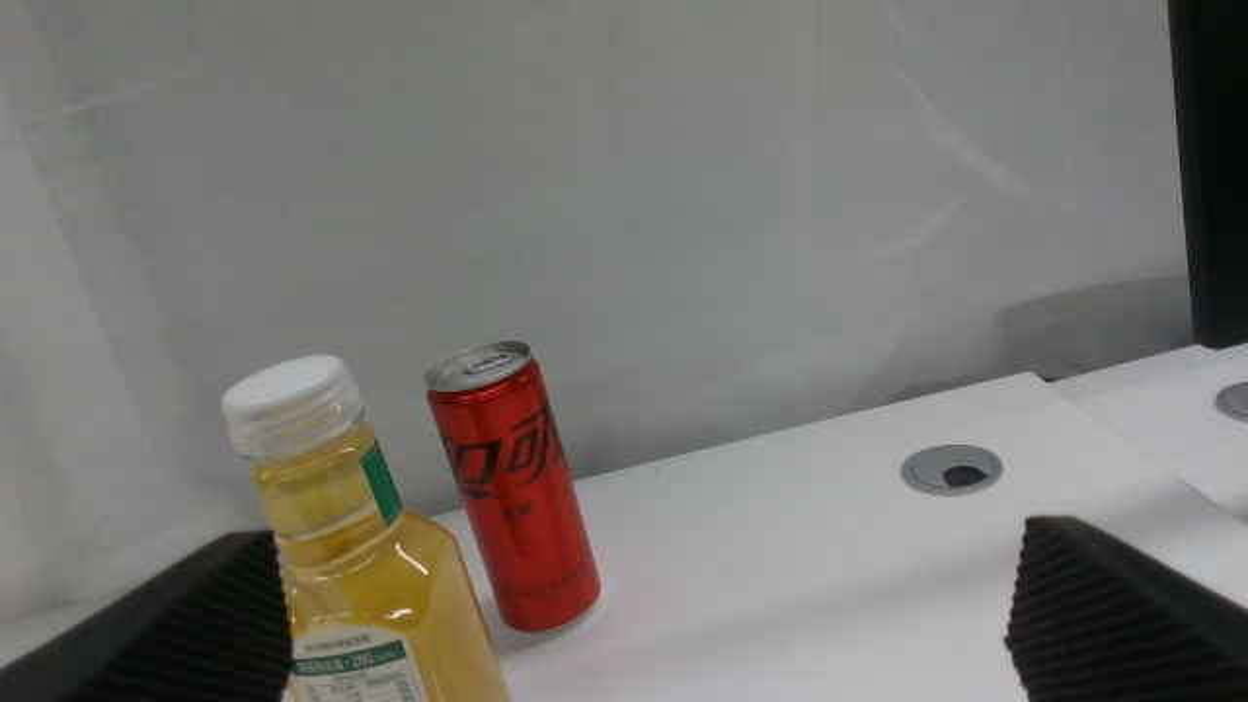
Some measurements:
approx. length of the can (mm) = 150
the yellow bottle depth estimate (mm) = 288
the can_width (mm) = 54
